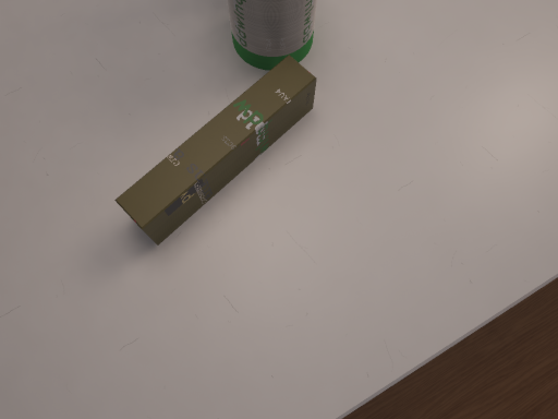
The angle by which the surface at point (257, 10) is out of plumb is 0°.
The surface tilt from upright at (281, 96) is 89°.
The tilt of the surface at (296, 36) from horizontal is 90°.
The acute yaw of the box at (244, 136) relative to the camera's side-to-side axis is 45°.
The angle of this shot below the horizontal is 71°.
